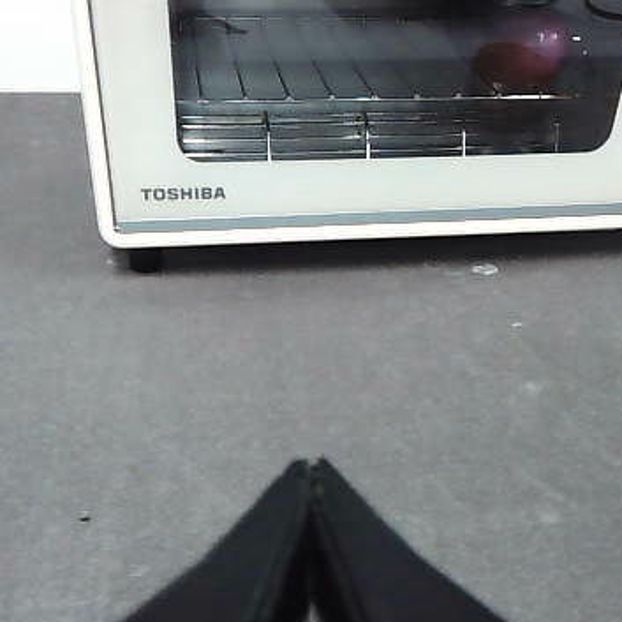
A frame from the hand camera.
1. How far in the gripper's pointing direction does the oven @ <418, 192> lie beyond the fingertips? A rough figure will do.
31 centimetres
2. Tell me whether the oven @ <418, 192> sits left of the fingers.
nope
